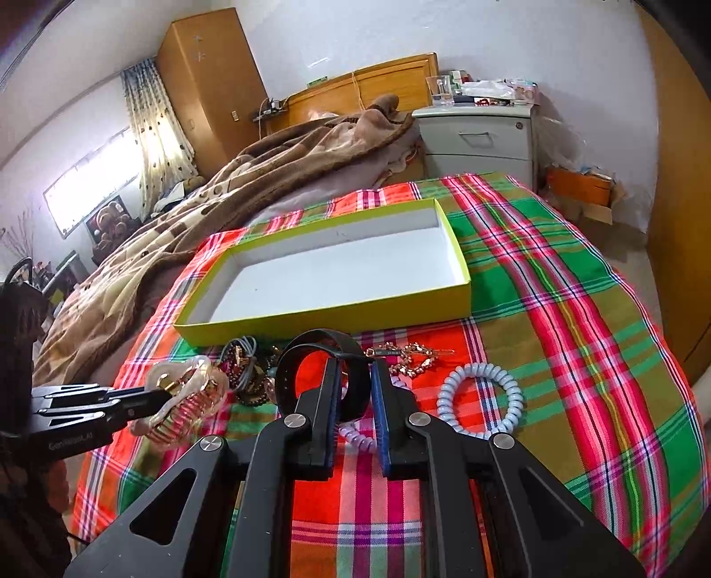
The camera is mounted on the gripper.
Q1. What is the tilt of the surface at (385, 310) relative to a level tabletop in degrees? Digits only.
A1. 90

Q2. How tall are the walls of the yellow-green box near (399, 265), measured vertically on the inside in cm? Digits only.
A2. 3.0

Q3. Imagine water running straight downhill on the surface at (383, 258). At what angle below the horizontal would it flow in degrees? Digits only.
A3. 0

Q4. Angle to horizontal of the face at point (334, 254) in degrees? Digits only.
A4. 2

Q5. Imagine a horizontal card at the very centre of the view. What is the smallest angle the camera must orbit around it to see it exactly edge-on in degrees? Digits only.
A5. 39

